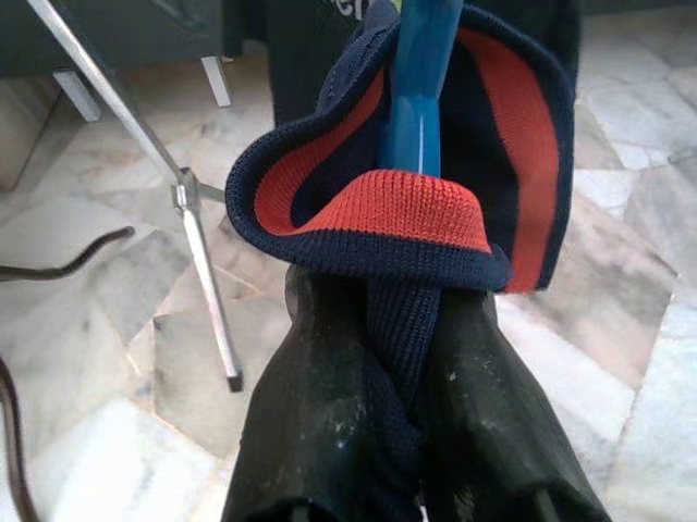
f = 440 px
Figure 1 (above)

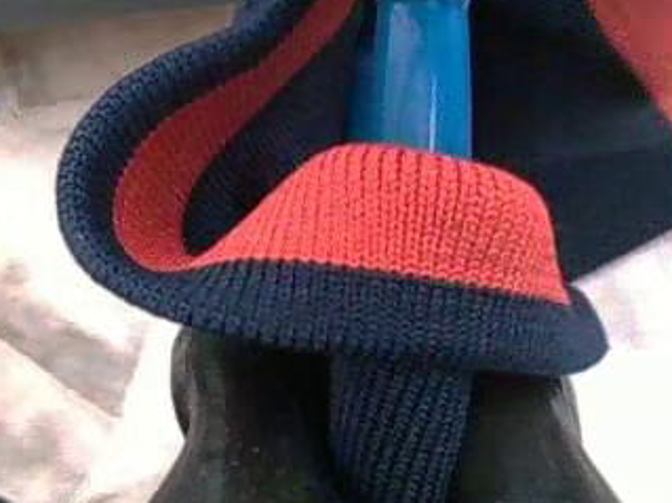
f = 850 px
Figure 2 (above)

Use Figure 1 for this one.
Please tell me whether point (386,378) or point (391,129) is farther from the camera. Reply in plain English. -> Point (391,129) is more distant.
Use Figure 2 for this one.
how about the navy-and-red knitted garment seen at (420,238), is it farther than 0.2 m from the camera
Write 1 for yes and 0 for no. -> 0
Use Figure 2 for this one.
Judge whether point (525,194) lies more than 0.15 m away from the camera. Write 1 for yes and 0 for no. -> 0
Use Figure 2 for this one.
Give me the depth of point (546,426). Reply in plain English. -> 0.066 m from the camera.
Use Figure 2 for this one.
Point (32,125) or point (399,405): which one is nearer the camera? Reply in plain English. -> Point (399,405) is nearer.
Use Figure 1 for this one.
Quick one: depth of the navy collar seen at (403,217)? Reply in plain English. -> Around 0.063 m.
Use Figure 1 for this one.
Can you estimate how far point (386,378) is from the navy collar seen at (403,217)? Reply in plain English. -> Close to 0.023 m.
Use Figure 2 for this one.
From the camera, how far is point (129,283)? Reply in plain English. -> 0.067 m or so.
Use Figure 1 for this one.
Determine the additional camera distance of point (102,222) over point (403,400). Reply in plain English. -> Around 0.992 m, I think.
